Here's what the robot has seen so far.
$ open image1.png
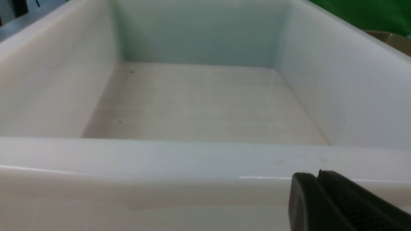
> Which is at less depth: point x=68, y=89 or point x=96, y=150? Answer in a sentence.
Of point x=68, y=89 and point x=96, y=150, the shallower in depth is point x=96, y=150.
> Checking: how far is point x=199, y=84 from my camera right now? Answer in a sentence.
In this image, the depth of point x=199, y=84 is roughly 0.519 meters.
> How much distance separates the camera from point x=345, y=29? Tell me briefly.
The camera sees point x=345, y=29 at a depth of 0.382 meters.
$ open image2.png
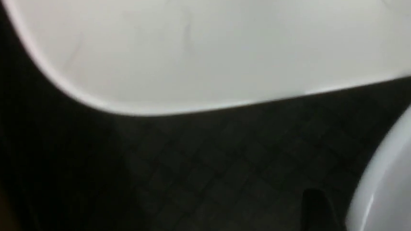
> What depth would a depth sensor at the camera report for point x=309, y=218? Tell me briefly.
Point x=309, y=218 has a depth from the camera of 0.099 meters.
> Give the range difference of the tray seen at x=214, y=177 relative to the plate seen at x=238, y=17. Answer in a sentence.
The depth gap between the plate seen at x=238, y=17 and the farther tray seen at x=214, y=177 is 0.028 meters.
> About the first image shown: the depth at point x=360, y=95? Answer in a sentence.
Seen from the camera, point x=360, y=95 lies at a depth of 0.340 meters.
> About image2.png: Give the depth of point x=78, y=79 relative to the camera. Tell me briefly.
The range from the camera to point x=78, y=79 is 0.142 meters.
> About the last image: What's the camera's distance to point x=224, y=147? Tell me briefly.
The distance between the lens and point x=224, y=147 is 0.156 meters.
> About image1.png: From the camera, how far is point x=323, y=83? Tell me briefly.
Looking through the camera, point x=323, y=83 is about 0.422 meters away.
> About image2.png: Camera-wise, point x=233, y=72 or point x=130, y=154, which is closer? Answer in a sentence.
From the camera's viewpoint, the closer of point x=233, y=72 and point x=130, y=154 is point x=233, y=72.
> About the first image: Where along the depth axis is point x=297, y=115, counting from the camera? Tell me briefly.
Looking through the camera, point x=297, y=115 is about 0.456 meters away.
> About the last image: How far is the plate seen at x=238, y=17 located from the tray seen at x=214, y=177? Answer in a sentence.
The distance separating the plate seen at x=238, y=17 and the tray seen at x=214, y=177 is roughly 0.061 meters.
